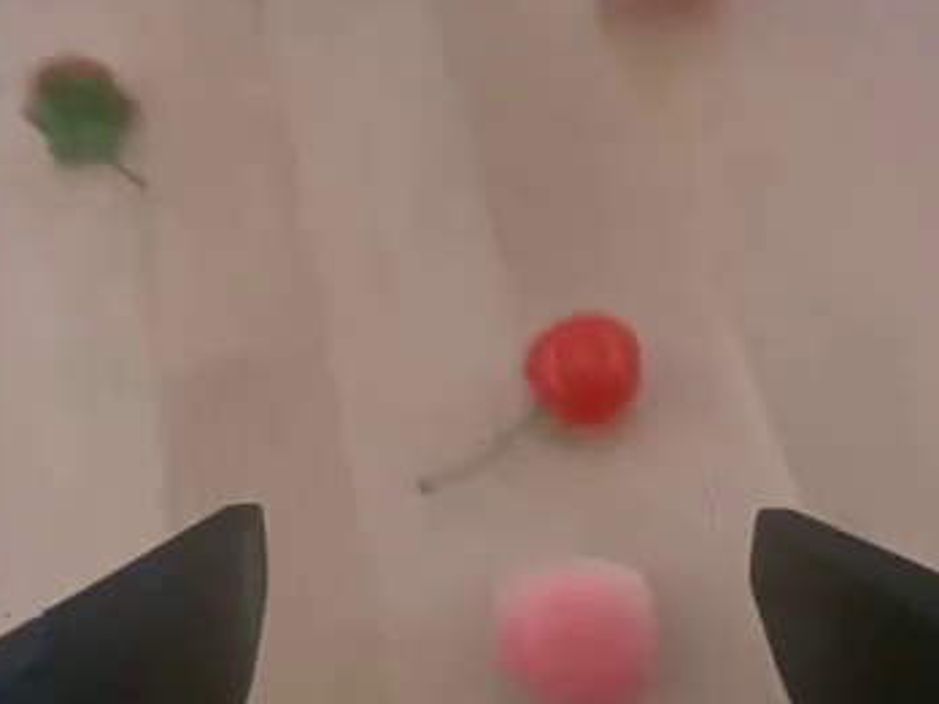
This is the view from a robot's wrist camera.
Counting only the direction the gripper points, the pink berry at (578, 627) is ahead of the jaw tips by 4.4 centimeters.
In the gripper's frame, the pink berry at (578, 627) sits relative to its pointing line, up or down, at 3.9 centimeters down.
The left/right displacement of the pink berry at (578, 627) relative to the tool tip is 1.4 centimeters to the right.
